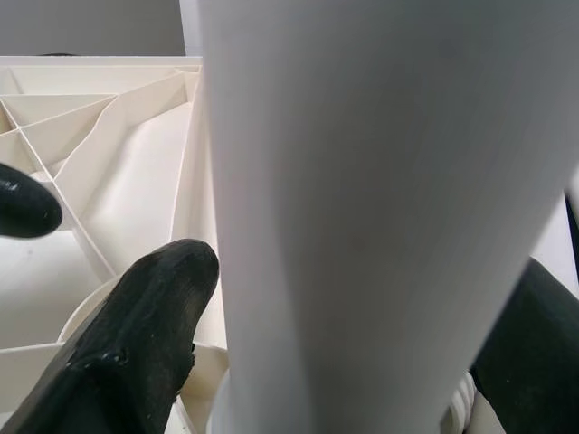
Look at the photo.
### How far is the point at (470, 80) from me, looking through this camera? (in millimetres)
50mm

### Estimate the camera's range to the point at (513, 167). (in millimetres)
57mm

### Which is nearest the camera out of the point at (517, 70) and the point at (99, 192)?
The point at (517, 70)

